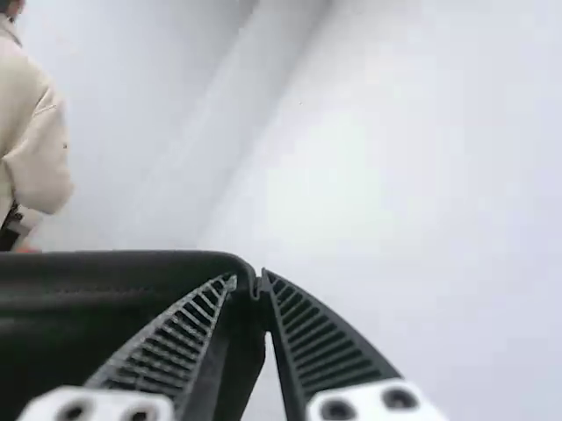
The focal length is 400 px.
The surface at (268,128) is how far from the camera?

about 0.91 m

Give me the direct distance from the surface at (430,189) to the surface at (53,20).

about 1.20 m

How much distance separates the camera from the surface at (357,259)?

about 0.58 m

